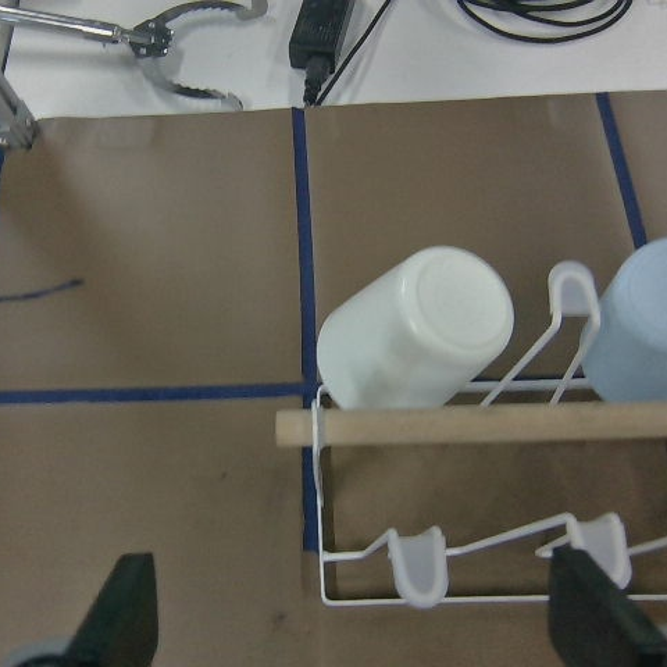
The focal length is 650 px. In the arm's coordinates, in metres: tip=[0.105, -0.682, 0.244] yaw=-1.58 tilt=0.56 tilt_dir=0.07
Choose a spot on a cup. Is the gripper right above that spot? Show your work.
Cup: at (407, 341)
Where the gripper would land: (350, 612)
Gap right in the picture ≈ 0.029 m
Gap up in the picture ≈ 0.096 m
Picture right, in the arm's axes = (cos(yaw), sin(yaw)) = (cos(-1.58), sin(-1.58)) = (-0.009, -1.000)
Picture up, in the arm's axes = (-sin(yaw), cos(yaw)) = (1.000, -0.009)
Move = gap right · picture right + gap up · picture up = 0.029 · (-0.009, -1.000) + 0.096 · (1.000, -0.009) = (0.096, -0.030) m
Goal = tip + move = (0.105, -0.682) + (0.096, -0.030) = (0.201, -0.712) m
Length of the move = √(0.096² + (-0.030)²) = 0.101 m
Lined up (within 0.02 m)? 0.101 ≥ 0.02, so no
